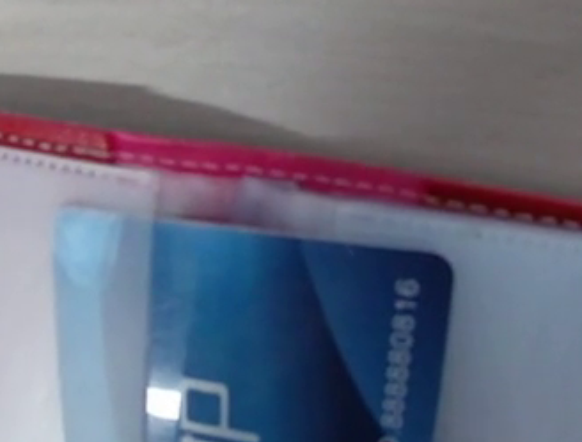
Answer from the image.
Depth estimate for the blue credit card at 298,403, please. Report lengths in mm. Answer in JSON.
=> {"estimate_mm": 98}
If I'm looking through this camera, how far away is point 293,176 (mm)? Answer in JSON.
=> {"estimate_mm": 98}
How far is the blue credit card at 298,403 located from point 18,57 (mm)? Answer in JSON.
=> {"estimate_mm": 66}
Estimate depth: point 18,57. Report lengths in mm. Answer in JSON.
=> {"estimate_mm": 108}
